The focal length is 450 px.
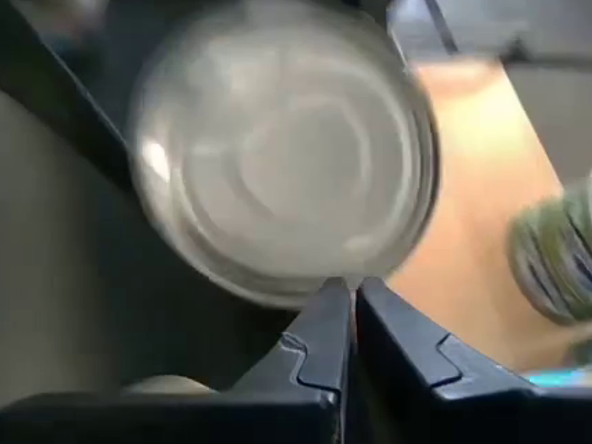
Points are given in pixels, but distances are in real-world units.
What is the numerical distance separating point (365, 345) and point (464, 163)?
9.49 inches

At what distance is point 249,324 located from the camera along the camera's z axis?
361 mm

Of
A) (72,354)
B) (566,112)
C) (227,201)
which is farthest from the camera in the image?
(566,112)

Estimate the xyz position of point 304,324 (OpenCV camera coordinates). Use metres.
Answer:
(0.002, 0.018, 0.078)

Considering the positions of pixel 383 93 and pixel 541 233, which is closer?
pixel 383 93

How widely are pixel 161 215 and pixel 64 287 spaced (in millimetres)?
256

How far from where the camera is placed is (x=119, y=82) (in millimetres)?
408

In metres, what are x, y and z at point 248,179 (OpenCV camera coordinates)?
(-0.012, -0.011, 0.121)

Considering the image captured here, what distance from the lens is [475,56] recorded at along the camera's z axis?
13.64 inches

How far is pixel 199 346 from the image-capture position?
0.343 meters

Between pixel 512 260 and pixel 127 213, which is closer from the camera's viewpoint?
pixel 512 260

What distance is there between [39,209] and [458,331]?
1.015 ft

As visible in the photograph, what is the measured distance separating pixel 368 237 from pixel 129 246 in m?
0.279

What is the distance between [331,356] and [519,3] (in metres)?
2.685

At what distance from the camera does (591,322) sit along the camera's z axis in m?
0.249

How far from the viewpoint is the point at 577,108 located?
1995mm

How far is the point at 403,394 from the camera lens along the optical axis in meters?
0.070

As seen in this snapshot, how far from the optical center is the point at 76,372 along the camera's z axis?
0.313 meters

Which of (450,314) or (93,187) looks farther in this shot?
(93,187)

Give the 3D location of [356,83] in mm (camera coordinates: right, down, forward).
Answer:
(17, -39, 126)

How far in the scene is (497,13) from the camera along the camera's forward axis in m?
2.124

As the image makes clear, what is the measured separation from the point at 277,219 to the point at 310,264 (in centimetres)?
1.5

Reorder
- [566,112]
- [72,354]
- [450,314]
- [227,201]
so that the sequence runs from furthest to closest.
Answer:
1. [566,112]
2. [72,354]
3. [450,314]
4. [227,201]
